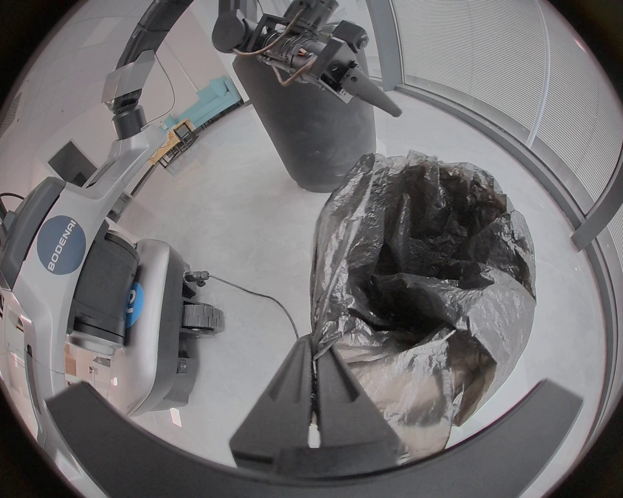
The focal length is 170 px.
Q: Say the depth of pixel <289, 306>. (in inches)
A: 15.3 in
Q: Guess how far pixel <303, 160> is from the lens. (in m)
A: 0.426 m
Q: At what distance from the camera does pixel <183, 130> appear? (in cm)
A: 190.9 cm
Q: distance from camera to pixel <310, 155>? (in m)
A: 0.405 m
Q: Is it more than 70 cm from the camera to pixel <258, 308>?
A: no
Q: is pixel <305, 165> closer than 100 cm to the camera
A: yes
